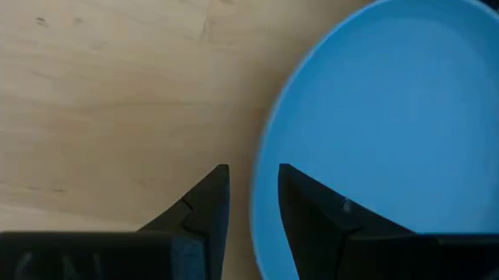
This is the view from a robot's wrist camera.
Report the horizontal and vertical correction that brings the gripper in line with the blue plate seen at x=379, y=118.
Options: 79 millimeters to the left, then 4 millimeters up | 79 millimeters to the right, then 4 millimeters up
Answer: 79 millimeters to the right, then 4 millimeters up
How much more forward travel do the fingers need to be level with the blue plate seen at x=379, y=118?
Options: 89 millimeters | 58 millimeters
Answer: 58 millimeters
